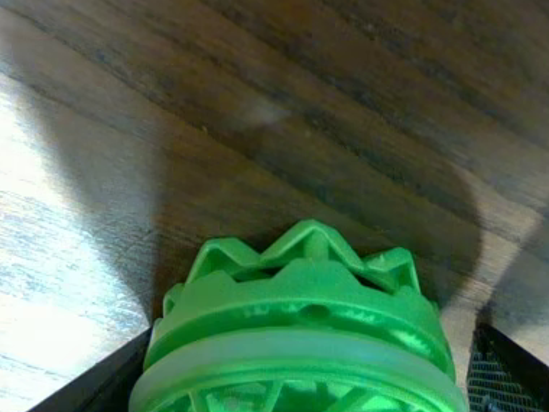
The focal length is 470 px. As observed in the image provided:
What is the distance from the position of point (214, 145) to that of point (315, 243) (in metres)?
0.02

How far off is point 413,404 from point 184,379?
0.106ft

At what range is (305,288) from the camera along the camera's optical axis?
0.217ft

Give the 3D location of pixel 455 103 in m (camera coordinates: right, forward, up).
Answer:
(0.024, 0.059, 0.013)

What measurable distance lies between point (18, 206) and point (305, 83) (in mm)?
49

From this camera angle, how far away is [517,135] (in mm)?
61

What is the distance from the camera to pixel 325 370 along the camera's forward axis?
0.203 feet

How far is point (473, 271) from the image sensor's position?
0.08 metres

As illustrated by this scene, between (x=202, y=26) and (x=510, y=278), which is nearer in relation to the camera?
(x=202, y=26)

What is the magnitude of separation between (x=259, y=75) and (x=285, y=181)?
17 millimetres

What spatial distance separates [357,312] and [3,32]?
0.186ft

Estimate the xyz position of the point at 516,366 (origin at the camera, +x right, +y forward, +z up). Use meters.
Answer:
(0.039, 0.073, -0.026)

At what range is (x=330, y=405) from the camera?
0.07m

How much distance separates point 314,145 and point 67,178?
37 millimetres

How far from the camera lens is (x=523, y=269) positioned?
80 mm

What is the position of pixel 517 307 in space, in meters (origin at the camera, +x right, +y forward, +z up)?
(0.047, 0.087, -0.019)

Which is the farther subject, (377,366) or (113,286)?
(113,286)

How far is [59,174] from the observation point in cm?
7.1

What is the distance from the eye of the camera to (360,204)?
72mm

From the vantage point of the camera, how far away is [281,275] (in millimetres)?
69

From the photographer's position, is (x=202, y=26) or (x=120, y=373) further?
(x=120, y=373)
